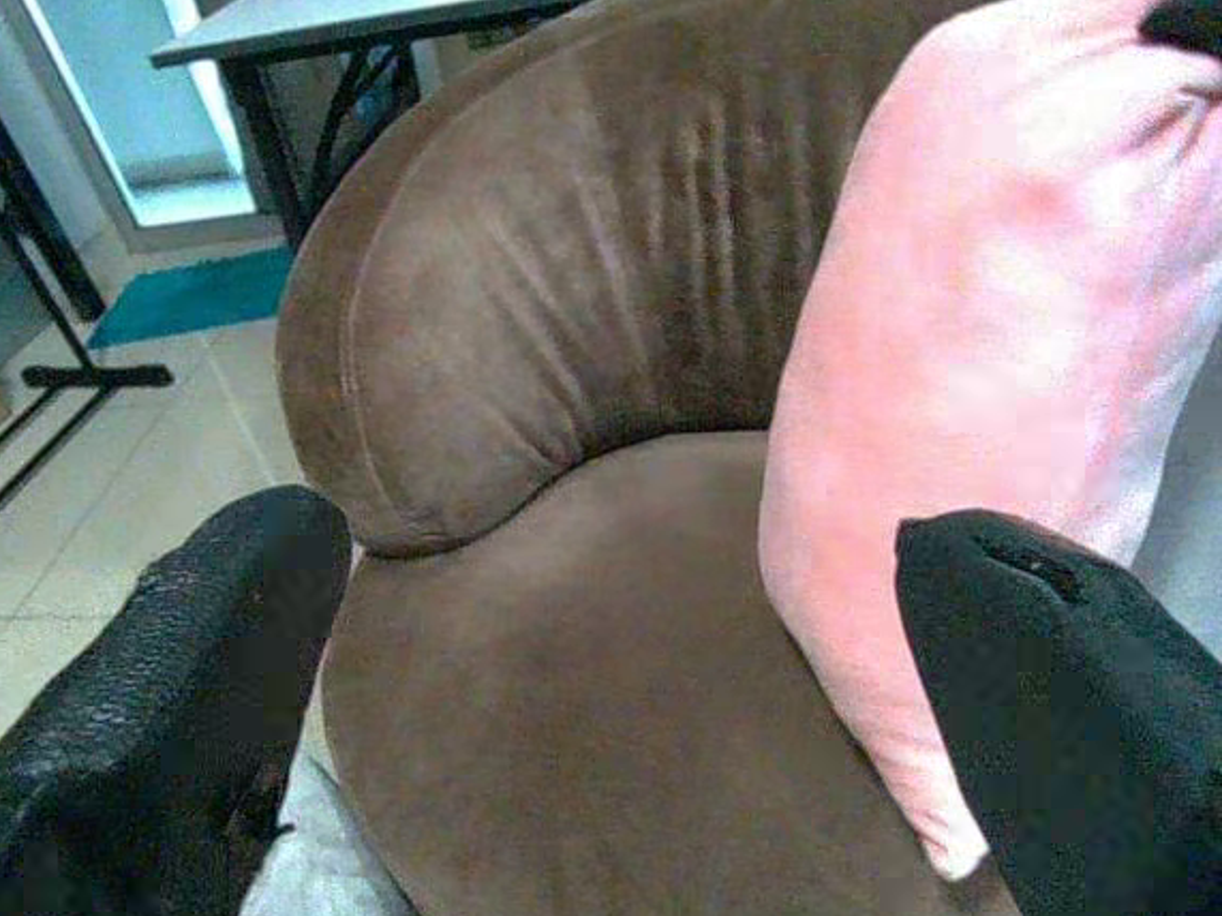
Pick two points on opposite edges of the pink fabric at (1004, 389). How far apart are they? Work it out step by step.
Physical size ~ 18.7 cm
Edges: (801, 324), (1166, 442)
Size in pixels = sqrt((1166 - 801)**2 + (442 - 324)**2) = 384 px
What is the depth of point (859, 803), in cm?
50.5
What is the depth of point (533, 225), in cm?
71.7
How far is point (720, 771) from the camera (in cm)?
53.3
